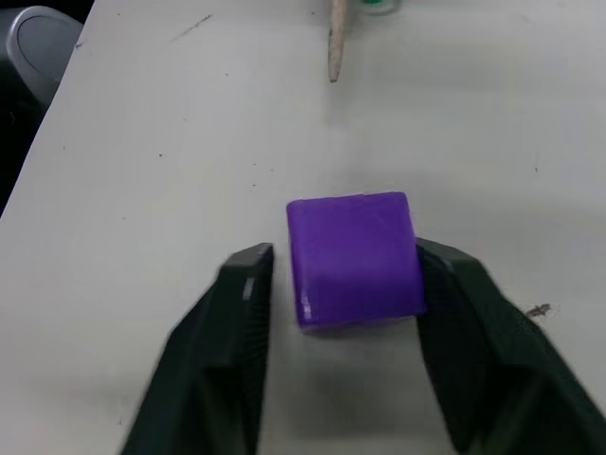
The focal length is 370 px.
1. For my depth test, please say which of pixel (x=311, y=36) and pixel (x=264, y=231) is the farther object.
pixel (x=311, y=36)
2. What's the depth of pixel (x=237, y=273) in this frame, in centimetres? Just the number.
7.9
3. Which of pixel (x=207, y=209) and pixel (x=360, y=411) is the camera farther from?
pixel (x=207, y=209)
